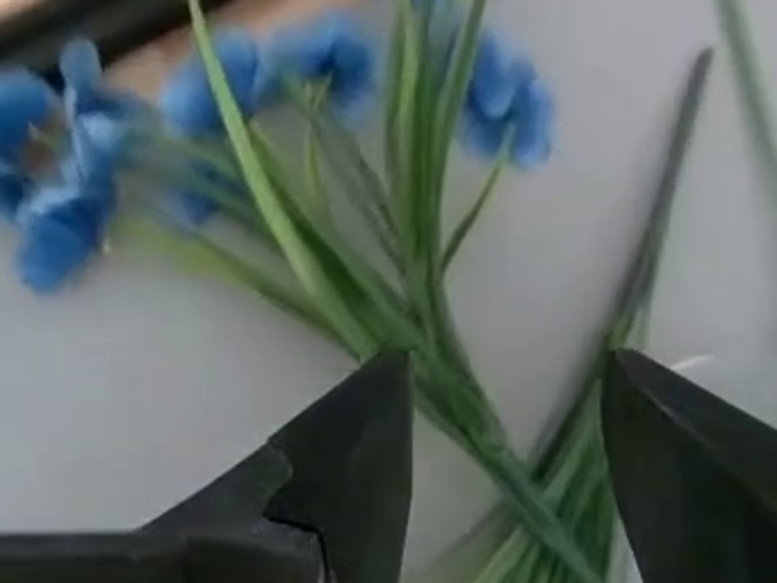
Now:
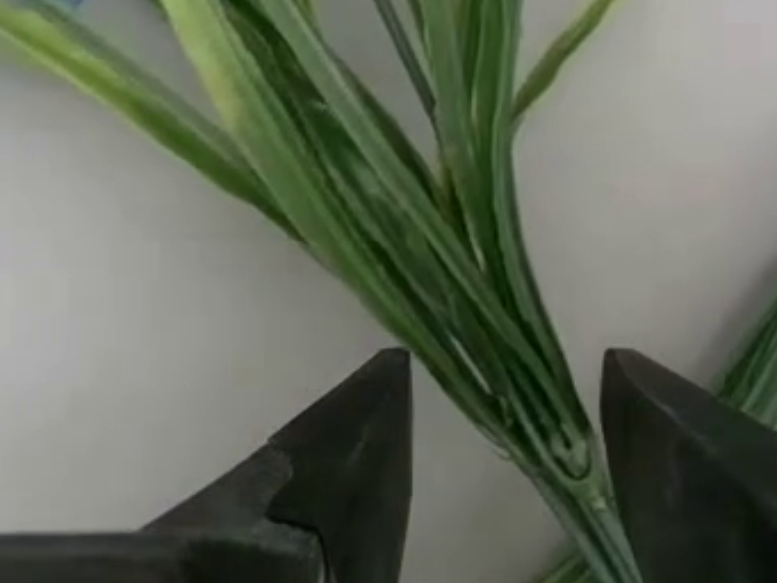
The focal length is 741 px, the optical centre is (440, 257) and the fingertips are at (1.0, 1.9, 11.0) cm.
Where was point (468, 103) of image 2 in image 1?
[419, 265]
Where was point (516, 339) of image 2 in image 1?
[456, 390]
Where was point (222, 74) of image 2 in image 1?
[302, 262]
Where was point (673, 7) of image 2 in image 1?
[518, 198]
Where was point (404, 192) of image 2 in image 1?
[393, 315]
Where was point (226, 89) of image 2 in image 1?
[305, 269]
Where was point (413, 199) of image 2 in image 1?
[397, 318]
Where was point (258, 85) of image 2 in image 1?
[312, 271]
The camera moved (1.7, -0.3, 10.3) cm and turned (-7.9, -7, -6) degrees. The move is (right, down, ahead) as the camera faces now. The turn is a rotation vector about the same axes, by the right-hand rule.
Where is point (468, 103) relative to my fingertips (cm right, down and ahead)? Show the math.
Match in image 1: (419, 265)
Lens distortion: small
With the camera's turn undone = (419, 265) rotated by (7.9, 7, 6) degrees = (515, 165)
Parallax in y = 165 - 103 = 62 px
Pixels from centre = 165 - 257 = -92 px
Depth = (focal length * move down - pixels from centre * move ahead) / parallax = (741 * (-0.3) - (-92) * 10.3) / 62 = (-222.3 - (-947.6)) / 62 = 725.3 / 62 = 11.7 cm
Right of the camera = (x - centre x) * depth / focal length = (468 - 440) * 11.7 / 741 = 0.4 cm
Down from the camera = (y - centre y) * depth / focal length = (103 - 257) * 11.7 / 741 = -2.4 cm
From the fingertips = (right, down, depth) - fingertips = (0.4, -2.4, 11.7) - (1.0, 1.9, 11.0) = (-0.6, -4.3, 0.7) cm
Is that point where the fingertips would close? no
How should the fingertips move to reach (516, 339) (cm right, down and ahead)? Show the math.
Match in image 1: (456, 390)
Lens distortion: small
With the camera's turn undone = (456, 390) rotated by (7.9, 7, 6) degrees = (538, 293)
Parallax in y = 293 - 339 = -46 px
Pixels from centre = 293 - 257 = 36 px
Depth = (focal length * move down - pixels from centre * move ahead) / parallax = (741 * (-0.3) - 36 * 10.3) / (-46) = (-222.3 - 370.8) / (-46) = -593.1 / (-46) = 12.9 cm
Right of the camera = (x - centre x) * depth / focal length = (516 - 440) * 12.9 / 741 = 1.3 cm
Down from the camera = (y - centre y) * depth / focal length = (339 - 257) * 12.9 / 741 = 1.4 cm
From the fingertips = (right, down, depth) - fingertips = (1.3, 1.4, 12.9) - (1.0, 1.9, 11.0) = (0.3, -0.5, 1.9) cm
Is that point where the fingertips would close? no
